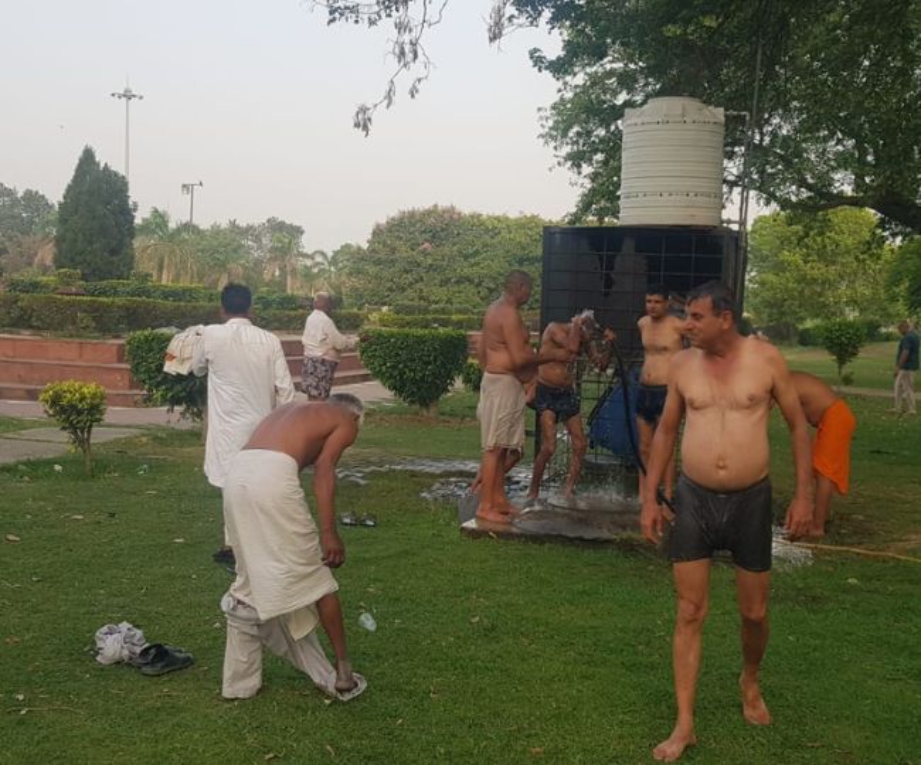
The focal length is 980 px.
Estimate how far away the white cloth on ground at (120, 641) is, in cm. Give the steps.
Endpoints: (94, 644), (147, 644)
Real span: about 23.3 cm
Span in the image = 147 - 94 = 53 px
Distance from the camera = focal length * real span / span in the image = 980 * 23.3 / 53 = 430.8 cm
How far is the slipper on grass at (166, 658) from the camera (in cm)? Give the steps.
Endpoints: (135, 666), (189, 653)
Real span: about 24.4 cm
Span in the image = sqrt((189 - 135)^2 + (666 - 653)^2) = 56 px
Distance from the camera = focal length * real span / span in the image = 980 * 24.4 / 56 = 427.0 cm
